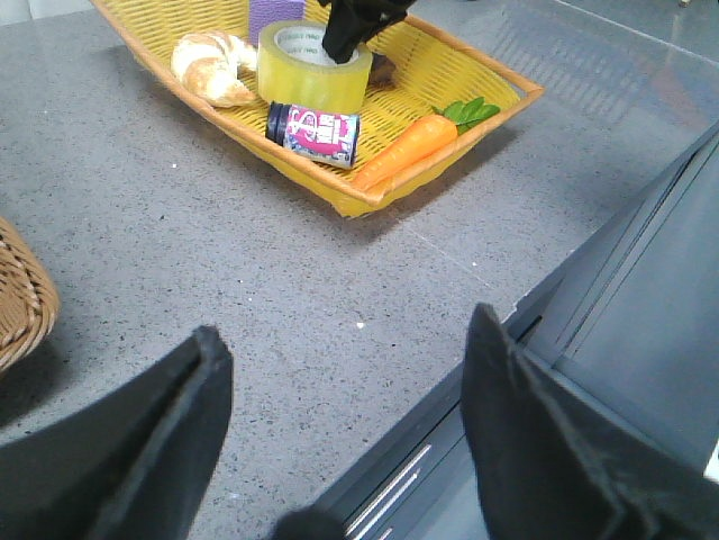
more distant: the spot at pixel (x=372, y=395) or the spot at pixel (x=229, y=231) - the spot at pixel (x=229, y=231)
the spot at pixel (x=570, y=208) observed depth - 523 millimeters
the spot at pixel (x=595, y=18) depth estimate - 918 millimeters
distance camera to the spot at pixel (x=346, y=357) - 367 millimeters
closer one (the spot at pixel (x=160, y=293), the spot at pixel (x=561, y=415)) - the spot at pixel (x=561, y=415)
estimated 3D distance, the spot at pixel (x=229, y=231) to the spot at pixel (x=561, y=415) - 380 millimeters
